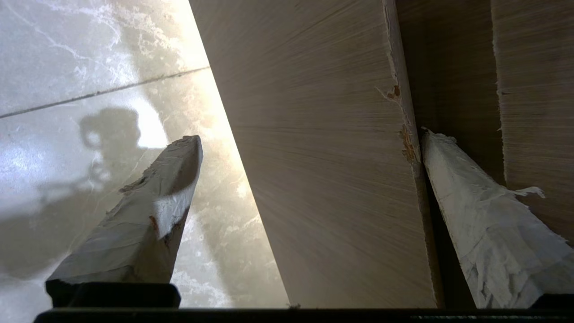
From where the picture was taken, the surface at <126, 146> is about 18.1 inches away.
Relative to the camera, the surface at <220, 296> is deeper than the surface at <328, 216> by 14.1 inches.
As far as I can tell, the surface at <291, 87> is 6.9 inches from the camera.
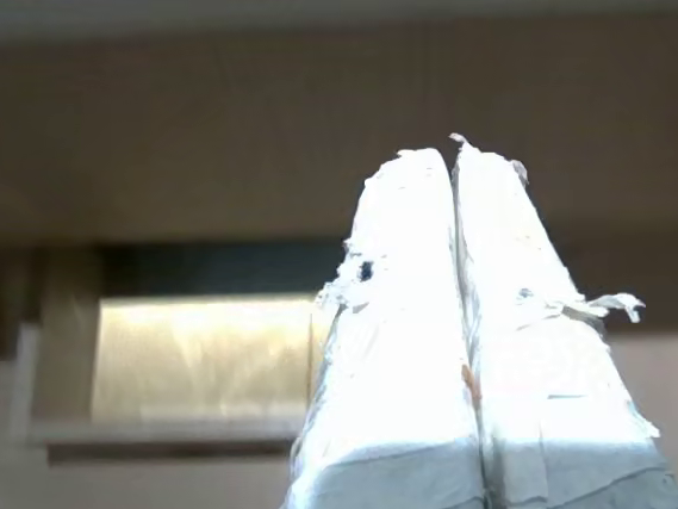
From where the picture was taken, the surface at <73, 95> is about 16.5 inches away.
Relative to the camera, the surface at <624, 126> is deeper than the surface at <284, 74> by 2.4 inches.
As far as I can tell, the surface at <182, 60> is 15.1 inches from the camera.
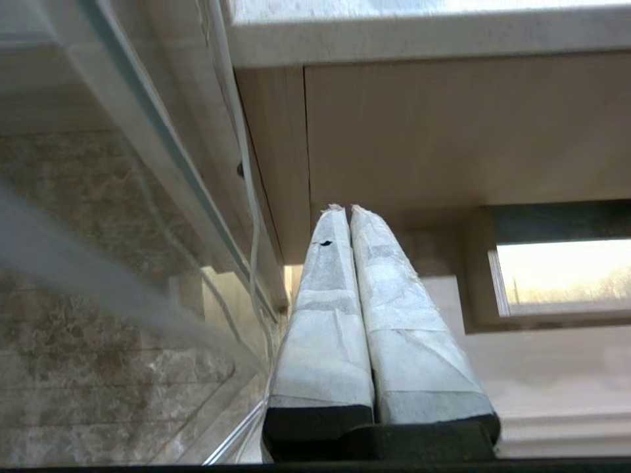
From where the picture was taken, the surface at <116, 22> is about 9.0 inches away.
Relative to the camera, the surface at <395, 94> is deeper than the surface at <110, 73> by 6.1 inches.
As far as I can tell, the surface at <522, 123> is 17.9 inches from the camera.
